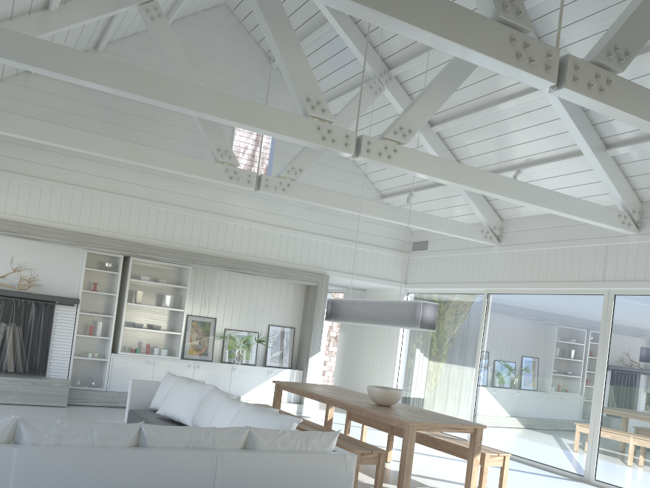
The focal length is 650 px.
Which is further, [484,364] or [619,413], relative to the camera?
[484,364]

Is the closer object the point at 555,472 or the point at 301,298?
the point at 555,472

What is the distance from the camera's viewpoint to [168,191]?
988cm

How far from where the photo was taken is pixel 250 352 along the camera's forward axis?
1068 centimetres

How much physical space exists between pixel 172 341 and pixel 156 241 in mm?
1675

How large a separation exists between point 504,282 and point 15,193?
703 cm

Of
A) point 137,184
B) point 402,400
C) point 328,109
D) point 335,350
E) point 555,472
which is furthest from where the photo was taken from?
point 335,350

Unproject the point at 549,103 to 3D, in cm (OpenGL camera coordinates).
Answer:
(261, 161, -783)

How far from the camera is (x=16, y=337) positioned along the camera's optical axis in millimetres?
8716

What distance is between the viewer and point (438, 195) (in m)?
10.6

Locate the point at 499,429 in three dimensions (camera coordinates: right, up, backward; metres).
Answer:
(2.54, -2.69, -9.27)

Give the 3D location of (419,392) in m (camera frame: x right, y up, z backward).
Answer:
(1.64, -2.55, -11.08)

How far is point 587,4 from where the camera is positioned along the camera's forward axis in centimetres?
666

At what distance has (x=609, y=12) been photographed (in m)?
6.57

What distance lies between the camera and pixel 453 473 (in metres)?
7.38

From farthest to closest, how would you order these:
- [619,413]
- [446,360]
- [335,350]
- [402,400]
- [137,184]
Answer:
[335,350] > [402,400] > [446,360] > [137,184] > [619,413]

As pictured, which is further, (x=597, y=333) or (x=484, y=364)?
(x=484, y=364)

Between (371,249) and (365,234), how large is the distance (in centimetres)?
29

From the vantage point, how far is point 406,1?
11.5 feet

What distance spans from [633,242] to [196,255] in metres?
6.02

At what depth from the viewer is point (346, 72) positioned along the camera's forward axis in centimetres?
985

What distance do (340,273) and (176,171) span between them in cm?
432

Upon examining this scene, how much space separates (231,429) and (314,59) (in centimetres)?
706
